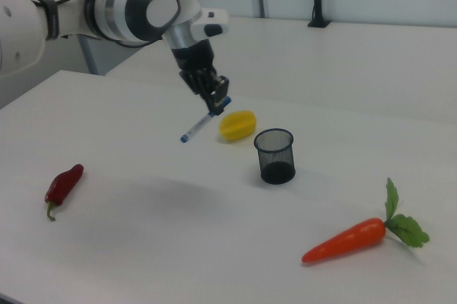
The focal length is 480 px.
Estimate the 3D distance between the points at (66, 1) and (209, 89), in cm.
31.2
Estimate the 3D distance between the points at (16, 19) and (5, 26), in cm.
1.9
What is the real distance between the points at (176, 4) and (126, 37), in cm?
10.0
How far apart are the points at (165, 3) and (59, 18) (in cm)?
16.9
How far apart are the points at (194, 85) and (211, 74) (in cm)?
6.3
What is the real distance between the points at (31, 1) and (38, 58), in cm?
7.3
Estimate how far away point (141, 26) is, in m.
0.755
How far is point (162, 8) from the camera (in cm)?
77.0
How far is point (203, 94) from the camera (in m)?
0.984
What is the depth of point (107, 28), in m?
0.781
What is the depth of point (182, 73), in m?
0.987
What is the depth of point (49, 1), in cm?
74.6
